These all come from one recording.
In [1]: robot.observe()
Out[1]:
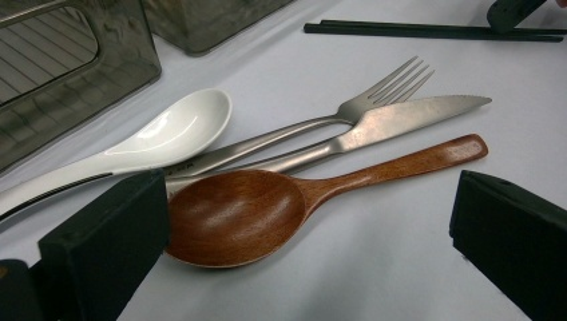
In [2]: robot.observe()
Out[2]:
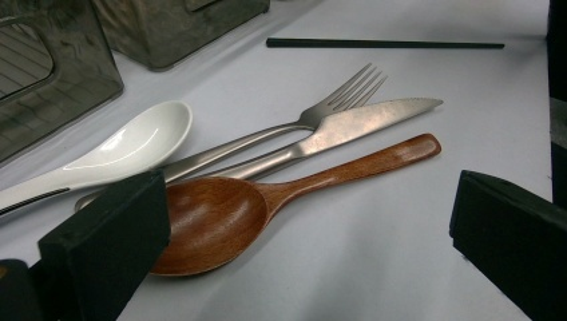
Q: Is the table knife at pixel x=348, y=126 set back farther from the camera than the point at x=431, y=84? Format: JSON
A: {"estimate": false}
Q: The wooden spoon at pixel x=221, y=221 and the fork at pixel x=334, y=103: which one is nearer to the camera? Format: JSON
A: {"estimate": "wooden spoon"}
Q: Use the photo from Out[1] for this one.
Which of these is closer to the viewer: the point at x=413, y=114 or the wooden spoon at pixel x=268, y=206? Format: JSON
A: {"estimate": "wooden spoon at pixel x=268, y=206"}
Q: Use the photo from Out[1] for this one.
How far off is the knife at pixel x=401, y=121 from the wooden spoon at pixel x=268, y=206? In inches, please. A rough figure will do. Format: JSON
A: {"estimate_in": 4}
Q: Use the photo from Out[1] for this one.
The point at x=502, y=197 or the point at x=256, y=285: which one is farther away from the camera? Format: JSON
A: {"estimate": "point at x=256, y=285"}
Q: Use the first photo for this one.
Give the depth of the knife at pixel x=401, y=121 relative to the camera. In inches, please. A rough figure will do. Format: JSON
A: {"estimate_in": 7}
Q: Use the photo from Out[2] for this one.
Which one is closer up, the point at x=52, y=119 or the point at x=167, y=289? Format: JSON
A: {"estimate": "point at x=167, y=289"}
